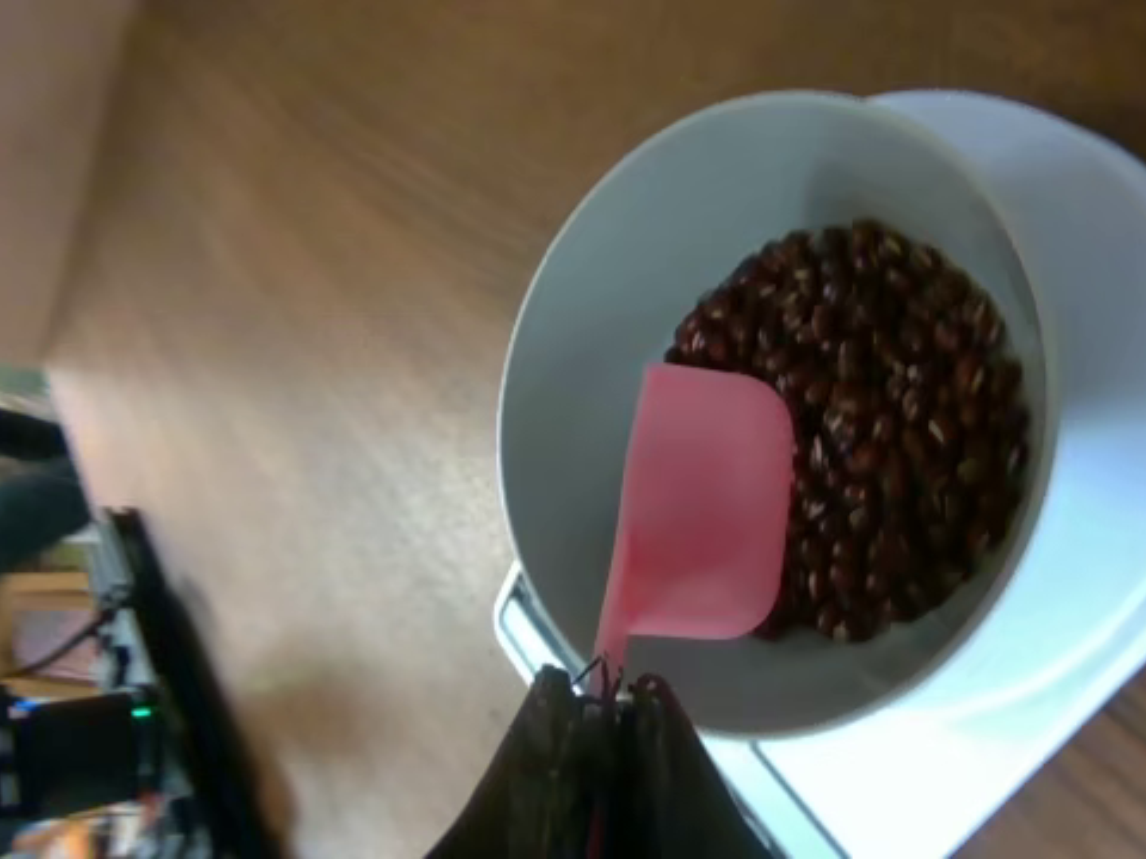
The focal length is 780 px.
Vertical direction of the pink scoop @ x=695, y=581 from the bowl @ x=779, y=163 in the frame: down
Horizontal centring requires the bowl @ x=779, y=163 to move toward the left.
